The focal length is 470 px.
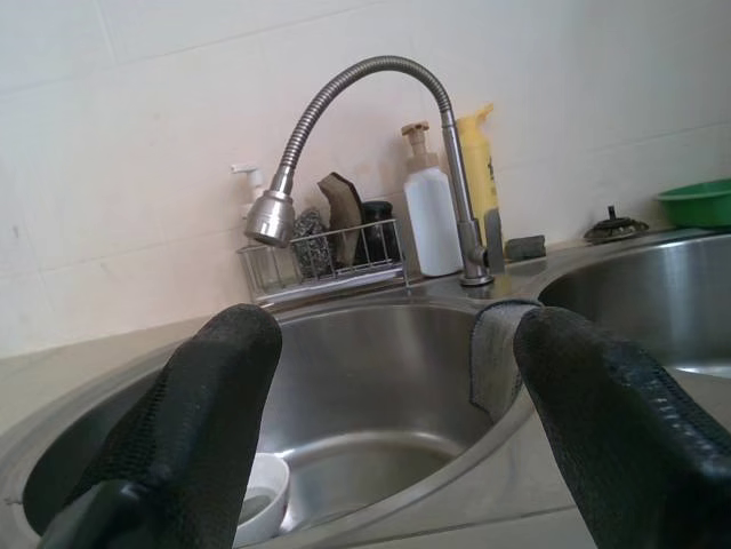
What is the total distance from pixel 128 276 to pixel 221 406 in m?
0.639

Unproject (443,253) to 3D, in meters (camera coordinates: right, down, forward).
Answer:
(0.091, -0.023, 0.557)

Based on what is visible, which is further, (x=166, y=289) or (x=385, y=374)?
(x=166, y=289)

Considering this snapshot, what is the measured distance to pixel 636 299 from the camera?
513mm

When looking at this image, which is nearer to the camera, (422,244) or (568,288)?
(568,288)

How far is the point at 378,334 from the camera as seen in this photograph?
1.707ft

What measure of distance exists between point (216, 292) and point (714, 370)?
1.980 ft

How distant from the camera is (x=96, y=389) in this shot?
426 mm

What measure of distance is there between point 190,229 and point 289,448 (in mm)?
312

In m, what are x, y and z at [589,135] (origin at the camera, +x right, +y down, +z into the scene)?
(0.285, -0.176, 0.593)

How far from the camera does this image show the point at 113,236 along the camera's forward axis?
621 millimetres

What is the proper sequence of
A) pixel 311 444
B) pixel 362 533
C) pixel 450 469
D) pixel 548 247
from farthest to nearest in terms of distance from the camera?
pixel 548 247 > pixel 311 444 > pixel 450 469 > pixel 362 533

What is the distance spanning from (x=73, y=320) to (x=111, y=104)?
29.7 cm

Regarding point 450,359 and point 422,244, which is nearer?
point 450,359

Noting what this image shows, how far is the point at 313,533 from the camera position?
0.607 feet

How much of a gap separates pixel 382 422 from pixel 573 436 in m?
0.473

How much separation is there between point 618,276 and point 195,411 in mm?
543

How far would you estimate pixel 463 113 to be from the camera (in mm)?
584

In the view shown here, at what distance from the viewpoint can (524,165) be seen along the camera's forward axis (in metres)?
0.596

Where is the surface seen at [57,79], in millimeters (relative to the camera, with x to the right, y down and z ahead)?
(-397, -246, 591)

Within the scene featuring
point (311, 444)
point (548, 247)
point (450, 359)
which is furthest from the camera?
point (548, 247)

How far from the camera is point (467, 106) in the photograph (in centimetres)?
58.2

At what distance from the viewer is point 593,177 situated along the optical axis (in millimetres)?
603
